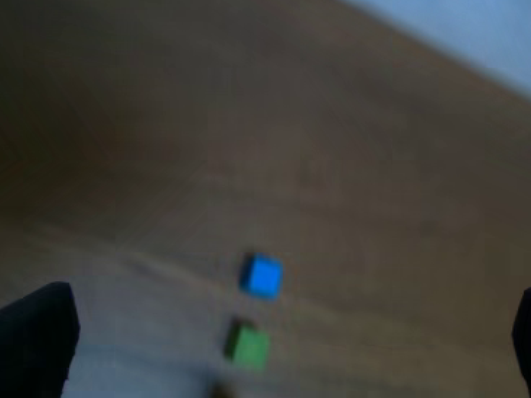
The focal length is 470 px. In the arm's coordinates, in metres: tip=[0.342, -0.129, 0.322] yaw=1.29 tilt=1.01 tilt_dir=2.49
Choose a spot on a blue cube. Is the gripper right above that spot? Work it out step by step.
Blue cube: at (263, 270)
Where the gripper would land: (98, 342)
Offset right in the picture ~ 0.124 m
Offset up in the picture ~ 0.067 m
Picture right, in the arm's axes = (cos(yaw), sin(yaw)) = (cos(1.29), sin(1.29)) = (0.277, 0.961)
Picture up, in the arm's axes = (-sin(yaw), cos(yaw)) = (-0.961, 0.277)
Move = offset right * picture right + offset up * picture up = 0.124 * (0.277, 0.961) + 0.067 * (-0.961, 0.277) = (-0.030, 0.138) m
Goal = tip + move = (0.342, -0.129) + (-0.030, 0.138) = (0.312, 0.009) m
Distance to move = sqrt((-0.030)**2 + 0.138**2) = 0.141 m
Lined up (within 0.02 m)? 0.141 >= 0.02, so no
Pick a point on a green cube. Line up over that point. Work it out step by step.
Green cube: at (247, 351)
Where the gripper would land: (98, 342)
Offset right in the picture ~ 0.116 m
Offset up in the picture ~ 0.000 m
Picture right, in the arm's axes = (cos(yaw), sin(yaw)) = (cos(1.29), sin(1.29)) = (0.277, 0.961)
Picture up, in the arm's axes = (-sin(yaw), cos(yaw)) = (-0.961, 0.277)
Move = offset right * picture right + offset up * picture up = 0.116 * (0.277, 0.961) + 0.000 * (-0.961, 0.277) = (0.032, 0.111) m
Goal = tip + move = (0.342, -0.129) + (0.032, 0.111) = (0.374, -0.018) m
Distance to move = sqrt(0.032**2 + 0.111**2) = 0.116 m
Lined up before moving (within 0.02 m)? 0.116 >= 0.02, so no
